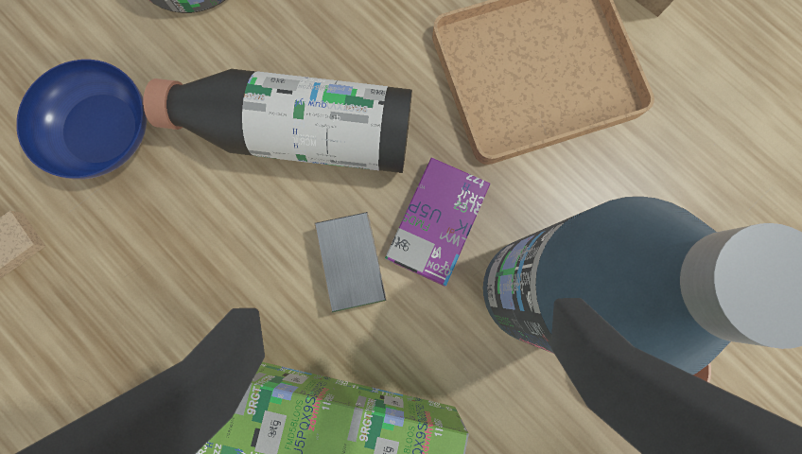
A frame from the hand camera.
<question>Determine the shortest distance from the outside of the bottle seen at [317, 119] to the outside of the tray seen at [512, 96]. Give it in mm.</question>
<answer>32 millimeters</answer>
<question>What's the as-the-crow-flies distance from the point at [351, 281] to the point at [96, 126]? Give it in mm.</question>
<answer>208 millimeters</answer>
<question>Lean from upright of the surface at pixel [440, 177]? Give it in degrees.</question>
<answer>90 deg</answer>
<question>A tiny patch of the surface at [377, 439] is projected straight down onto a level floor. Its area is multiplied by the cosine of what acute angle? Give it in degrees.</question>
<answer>0 deg</answer>
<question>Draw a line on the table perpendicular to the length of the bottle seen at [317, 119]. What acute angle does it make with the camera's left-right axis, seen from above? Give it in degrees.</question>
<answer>87 deg</answer>
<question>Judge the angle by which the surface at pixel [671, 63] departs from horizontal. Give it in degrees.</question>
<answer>0 deg</answer>
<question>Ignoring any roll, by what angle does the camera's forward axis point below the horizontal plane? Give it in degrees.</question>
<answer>81 deg</answer>
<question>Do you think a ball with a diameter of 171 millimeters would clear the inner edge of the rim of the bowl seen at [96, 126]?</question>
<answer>No</answer>
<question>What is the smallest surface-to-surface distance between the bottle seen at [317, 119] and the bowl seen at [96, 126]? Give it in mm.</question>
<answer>10 millimeters</answer>
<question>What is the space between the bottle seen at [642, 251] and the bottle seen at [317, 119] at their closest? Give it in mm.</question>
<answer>80 millimeters</answer>
